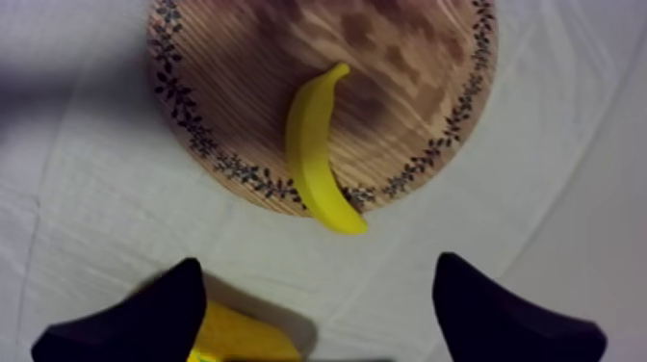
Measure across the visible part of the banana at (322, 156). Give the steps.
True span: about 12.0 cm
Endpoints: (314, 78), (331, 228)
Span in pixels = sqrt((331 - 314)^2 + (228 - 78)^2) = 151 px
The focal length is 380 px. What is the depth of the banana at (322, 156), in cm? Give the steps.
Depth = focal length * true span / span in pixels = 380 * 12.0 / 151 = 30.2 cm
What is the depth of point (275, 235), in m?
0.342
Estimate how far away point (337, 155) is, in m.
0.319
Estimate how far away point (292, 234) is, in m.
0.346
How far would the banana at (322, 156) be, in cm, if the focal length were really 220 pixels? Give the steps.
Depth = focal length * true span / span in pixels = 220 * 12.0 / 151 = 17.5 cm
